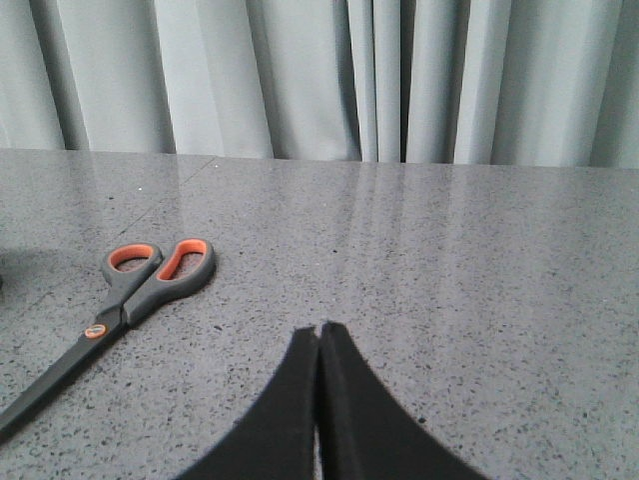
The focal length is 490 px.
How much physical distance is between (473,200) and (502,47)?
19.7cm

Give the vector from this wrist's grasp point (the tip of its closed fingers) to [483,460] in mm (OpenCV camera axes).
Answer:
(65, 63, 85)

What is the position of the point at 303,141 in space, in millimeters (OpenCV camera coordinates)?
(-27, -119, 659)

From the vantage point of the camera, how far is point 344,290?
0.323m

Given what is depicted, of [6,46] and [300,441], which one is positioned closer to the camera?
[300,441]

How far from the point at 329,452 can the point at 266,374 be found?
0.570 ft

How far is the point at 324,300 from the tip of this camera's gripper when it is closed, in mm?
195

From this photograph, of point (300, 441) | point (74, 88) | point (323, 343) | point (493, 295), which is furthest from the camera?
point (74, 88)

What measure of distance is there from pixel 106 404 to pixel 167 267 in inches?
4.63

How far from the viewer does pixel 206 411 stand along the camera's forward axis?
0.745 ft

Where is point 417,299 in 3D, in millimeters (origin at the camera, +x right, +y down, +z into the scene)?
(60, 45, 312)

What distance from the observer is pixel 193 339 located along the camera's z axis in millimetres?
277

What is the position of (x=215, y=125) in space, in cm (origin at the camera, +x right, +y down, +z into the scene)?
(-13.7, -13.2, 62.1)

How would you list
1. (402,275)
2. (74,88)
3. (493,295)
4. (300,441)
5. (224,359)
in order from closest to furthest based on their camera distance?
(300,441)
(224,359)
(493,295)
(402,275)
(74,88)

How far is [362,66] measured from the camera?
58.3 cm

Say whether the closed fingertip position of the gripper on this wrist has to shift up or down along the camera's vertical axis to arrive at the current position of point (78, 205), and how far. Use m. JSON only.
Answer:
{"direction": "up", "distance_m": 0.055}

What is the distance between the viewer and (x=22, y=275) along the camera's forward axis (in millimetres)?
346

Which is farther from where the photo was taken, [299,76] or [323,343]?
[299,76]

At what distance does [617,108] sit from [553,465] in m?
0.499

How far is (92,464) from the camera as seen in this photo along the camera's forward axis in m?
0.201

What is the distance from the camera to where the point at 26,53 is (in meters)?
0.616

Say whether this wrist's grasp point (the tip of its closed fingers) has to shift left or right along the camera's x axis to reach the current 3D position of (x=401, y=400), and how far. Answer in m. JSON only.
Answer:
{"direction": "right", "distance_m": 0.036}

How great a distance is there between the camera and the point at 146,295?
29.9 cm

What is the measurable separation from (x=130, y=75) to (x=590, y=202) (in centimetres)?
54.7

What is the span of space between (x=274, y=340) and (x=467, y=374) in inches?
4.12

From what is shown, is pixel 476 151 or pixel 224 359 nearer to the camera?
pixel 224 359

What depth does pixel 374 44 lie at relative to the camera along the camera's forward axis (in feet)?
1.903
